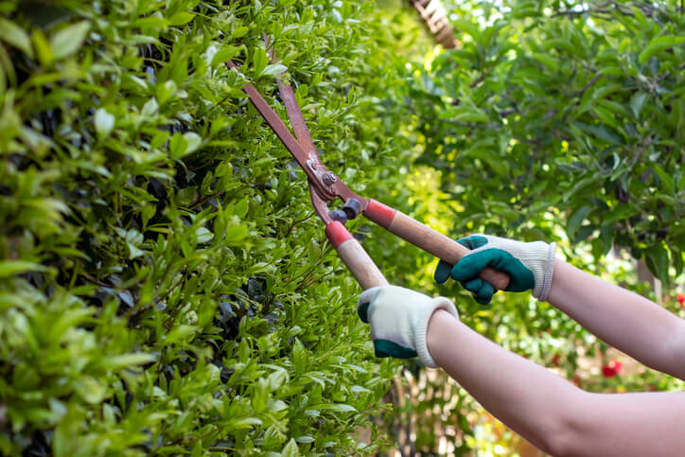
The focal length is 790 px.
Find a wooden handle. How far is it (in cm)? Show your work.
Position in the image: (429, 239)
Edges: (368, 207), (508, 283)
Size in the image = sqrt((508 - 368)^2 + (283 - 207)^2) = 159 px
Actual size ≈ 22.7 cm
Depth = focal length * actual size / size in the image = 790 * 22.7 / 159 = 112.8 cm
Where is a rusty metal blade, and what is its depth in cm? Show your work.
Position in the image: (276, 126)
Edges: (228, 61), (316, 179)
Size in the image = sqrt((316 - 228)^2 + (179 - 61)^2) = 147 px
Actual size ≈ 19.2 cm
Depth = focal length * actual size / size in the image = 790 * 19.2 / 147 = 103.2 cm
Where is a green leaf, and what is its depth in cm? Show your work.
Position in the image: (126, 360)
Edges: (99, 363), (156, 358)
Size in the image = sqrt((156 - 99)^2 + (363 - 358)^2) = 57 px
Actual size ≈ 5.1 cm
Depth = focal length * actual size / size in the image = 790 * 5.1 / 57 = 70.7 cm
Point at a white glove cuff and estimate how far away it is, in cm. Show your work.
Position in the image: (424, 328)
Edges: (420, 359), (442, 297)
Size in the image = sqrt((442 - 420)^2 + (359 - 297)^2) = 66 px
Actual size ≈ 7.5 cm
Depth = focal length * actual size / size in the image = 790 * 7.5 / 66 = 89.8 cm
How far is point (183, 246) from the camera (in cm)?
83.0
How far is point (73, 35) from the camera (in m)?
0.690
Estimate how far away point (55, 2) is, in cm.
71.3
